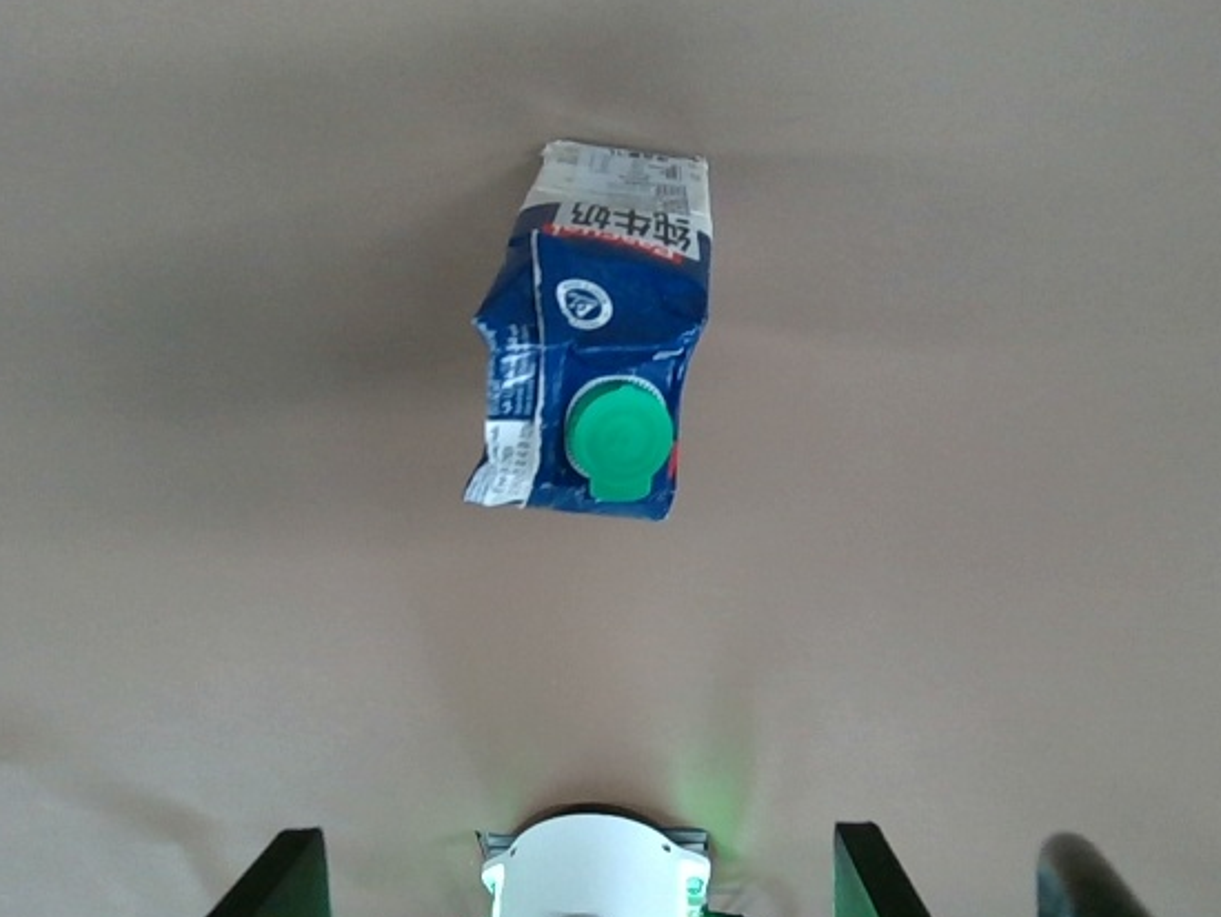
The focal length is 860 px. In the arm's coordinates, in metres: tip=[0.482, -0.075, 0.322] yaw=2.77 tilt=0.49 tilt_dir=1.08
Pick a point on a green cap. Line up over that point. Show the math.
Green cap: at (620, 434)
Spot straight below the gripper: (620, 496)
Offset right in the picture ~ 0.000 m
Offset up in the picture ~ 0.019 m
Picture right, in the arm's axes = (cos(yaw), sin(yaw)) = (cos(2.77), sin(2.77)) = (-0.932, 0.363)
Picture up, in the arm's axes = (-sin(yaw), cos(yaw)) = (-0.363, -0.932)
Move = offset right * picture right + offset up * picture up = 0.000 * (-0.932, 0.363) + 0.019 * (-0.363, -0.932) = (-0.007, -0.018) m
Target = tip + move = (0.482, -0.075) + (-0.007, -0.018) = (0.475, -0.093) m
Distance to move = sqrt((-0.007)**2 + (-0.018)**2) = 0.019 m
Lined up before the move (within 0.02 m)? 0.019 < 0.02, so yes
